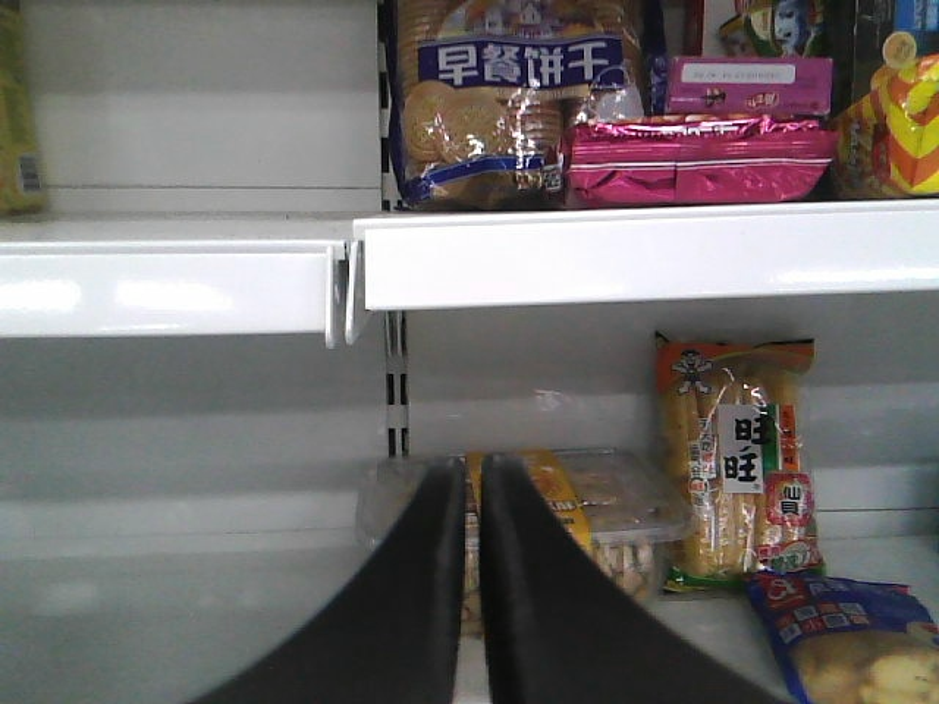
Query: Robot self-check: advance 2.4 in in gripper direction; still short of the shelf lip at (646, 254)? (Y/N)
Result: Y
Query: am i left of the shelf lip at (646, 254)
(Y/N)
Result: Y
